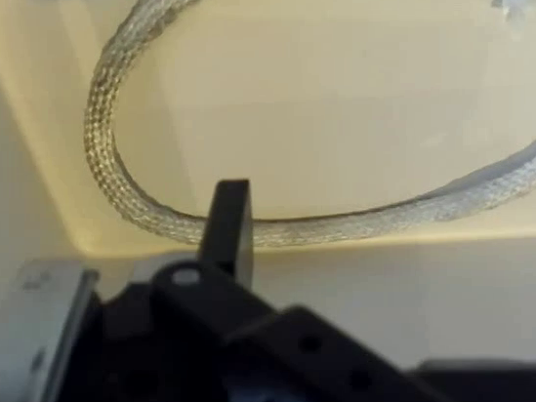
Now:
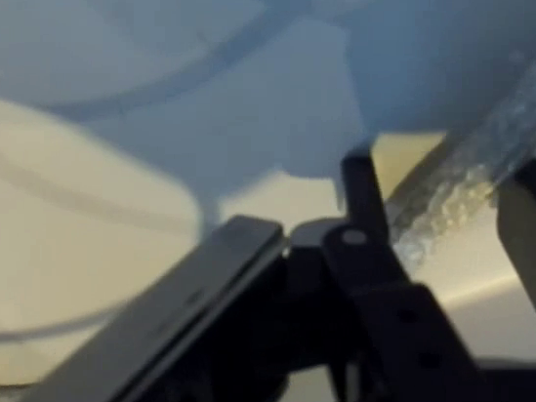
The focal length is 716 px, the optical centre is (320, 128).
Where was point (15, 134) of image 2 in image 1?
[280, 86]
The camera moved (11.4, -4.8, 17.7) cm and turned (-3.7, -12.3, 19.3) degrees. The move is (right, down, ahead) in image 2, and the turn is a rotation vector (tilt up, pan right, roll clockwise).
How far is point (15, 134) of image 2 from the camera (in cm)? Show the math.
In image 1: (280, 86)
Lens distortion: small
Without the rotation = (280, 86) rotated by (3.7, 12.3, -19.3) degrees = (412, 29)
Parallax in x = 412 - 15 = 397 px
Pixels from centre = 412 - 320 = 92 px
Depth = (focal length · move right - pixels from centre · move ahead) / parallax = (716 · 11.4 - 92 · 17.7) / 397 = (8162.4 - 1628.4) / 397 = 6534 / 397 = 16.5 cm
